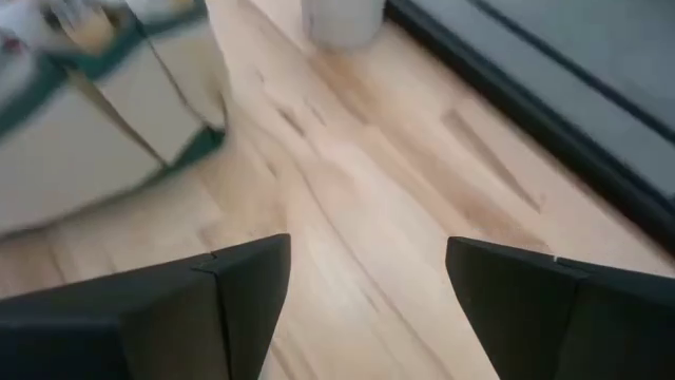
Of pixel (x=417, y=217) and pixel (x=285, y=359), is the latter farther from the camera? True or false?
false
Which is at less depth: pixel (x=317, y=288) or pixel (x=563, y=318)?
pixel (x=563, y=318)
Estimate depth: pixel (x=231, y=312). Report lengths in cm.
7.0 cm
Which one is less deep in the scene, pixel (x=128, y=70) or pixel (x=244, y=280)?
pixel (x=244, y=280)
need distance pixel (x=417, y=217) to pixel (x=244, y=280)
Report lengths in cm.
17.7 cm
What's the length of the vector from pixel (x=231, y=312) to pixel (x=128, y=70)? Report lengths in cm.
17.2 cm
